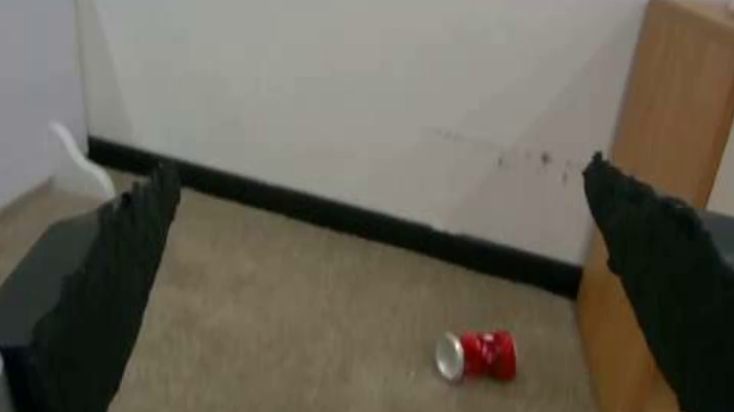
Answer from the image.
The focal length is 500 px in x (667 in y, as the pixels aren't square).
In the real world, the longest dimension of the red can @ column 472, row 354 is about 12cm.
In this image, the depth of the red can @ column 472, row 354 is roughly 75cm.
